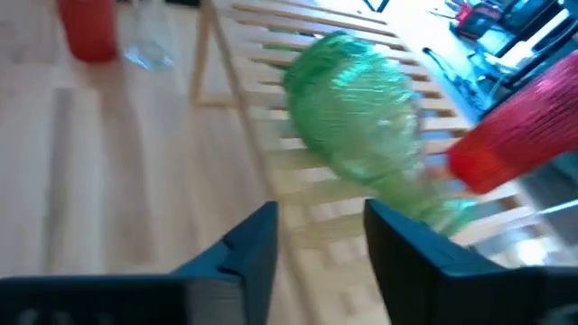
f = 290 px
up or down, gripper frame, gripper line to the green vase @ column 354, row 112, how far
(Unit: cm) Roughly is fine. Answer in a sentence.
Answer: Offset is 3 cm up.
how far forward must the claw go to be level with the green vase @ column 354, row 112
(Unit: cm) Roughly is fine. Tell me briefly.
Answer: Approx. 5 cm.
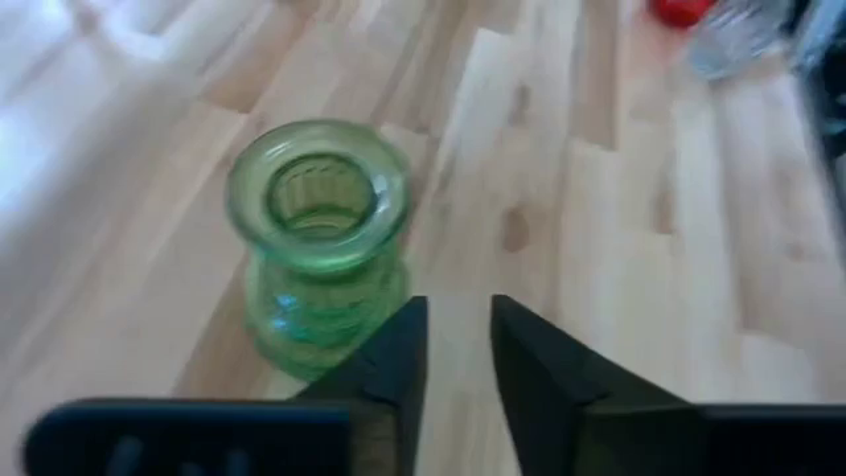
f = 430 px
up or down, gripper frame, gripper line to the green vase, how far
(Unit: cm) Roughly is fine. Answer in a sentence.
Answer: Offset is 3 cm up.
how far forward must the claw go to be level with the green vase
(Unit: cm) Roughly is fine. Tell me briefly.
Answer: Approx. 3 cm.
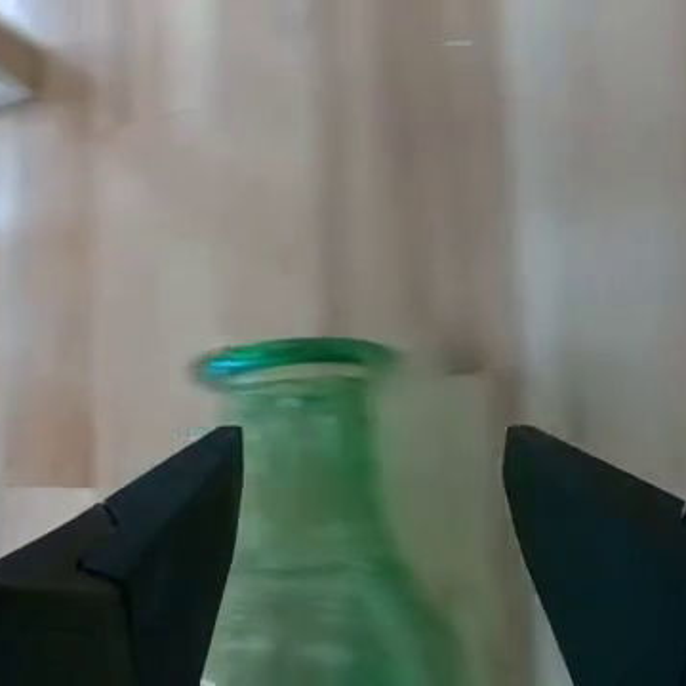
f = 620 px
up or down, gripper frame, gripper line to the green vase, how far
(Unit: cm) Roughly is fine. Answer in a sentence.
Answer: Offset is 6 cm down.
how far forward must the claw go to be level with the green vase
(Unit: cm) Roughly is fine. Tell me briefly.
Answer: Approx. 3 cm.
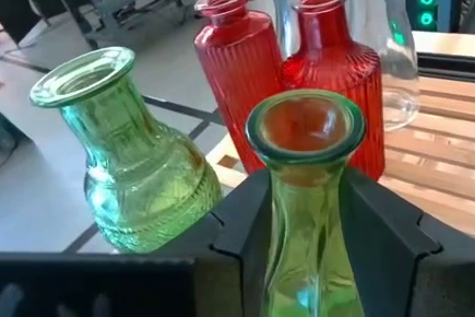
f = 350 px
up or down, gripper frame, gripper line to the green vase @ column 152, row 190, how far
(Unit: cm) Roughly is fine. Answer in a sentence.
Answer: Offset is 3 cm down.
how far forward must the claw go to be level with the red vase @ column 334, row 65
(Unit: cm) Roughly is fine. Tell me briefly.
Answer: Approx. 10 cm.
